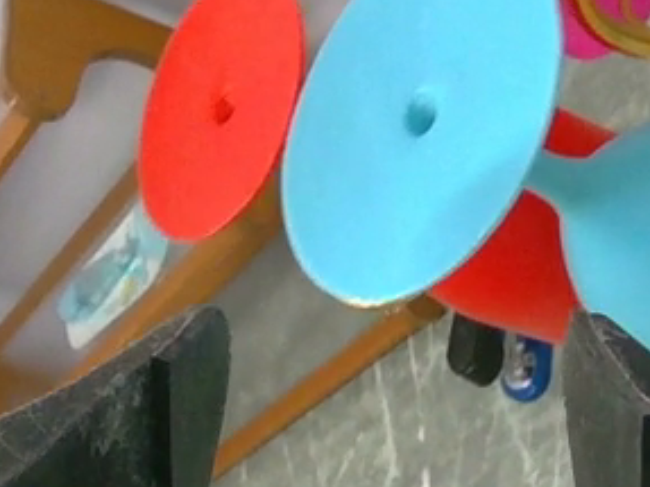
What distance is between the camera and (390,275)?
17.8 centimetres

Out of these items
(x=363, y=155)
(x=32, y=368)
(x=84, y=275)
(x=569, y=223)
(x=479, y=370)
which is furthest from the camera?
(x=32, y=368)

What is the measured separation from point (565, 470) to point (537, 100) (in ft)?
1.485

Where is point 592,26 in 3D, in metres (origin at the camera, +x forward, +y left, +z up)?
(0.303, -0.085, 0.069)

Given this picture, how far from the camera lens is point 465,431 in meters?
0.646

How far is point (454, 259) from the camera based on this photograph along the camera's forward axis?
16.8 cm

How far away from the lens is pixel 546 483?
58.1 centimetres

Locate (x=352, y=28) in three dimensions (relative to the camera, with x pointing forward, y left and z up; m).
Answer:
(0.210, -0.006, 0.046)

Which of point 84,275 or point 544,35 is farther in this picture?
point 84,275

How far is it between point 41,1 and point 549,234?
41.4cm

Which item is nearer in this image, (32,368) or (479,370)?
(479,370)

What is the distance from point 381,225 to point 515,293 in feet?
0.466

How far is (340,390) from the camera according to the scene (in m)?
0.766

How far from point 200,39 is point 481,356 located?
346 mm

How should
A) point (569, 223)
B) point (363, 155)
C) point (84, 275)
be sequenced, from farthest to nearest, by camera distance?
1. point (84, 275)
2. point (569, 223)
3. point (363, 155)

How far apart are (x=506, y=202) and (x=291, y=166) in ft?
0.204

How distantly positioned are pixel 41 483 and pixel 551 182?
0.147 m

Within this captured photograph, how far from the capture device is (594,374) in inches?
4.71

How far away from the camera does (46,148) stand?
792 millimetres

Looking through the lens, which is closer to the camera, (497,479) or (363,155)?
(363,155)

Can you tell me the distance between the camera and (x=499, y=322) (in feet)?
1.111

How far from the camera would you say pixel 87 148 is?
2.595 ft

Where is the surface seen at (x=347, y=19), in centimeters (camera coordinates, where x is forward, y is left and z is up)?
(21.1, -0.5, 4.8)
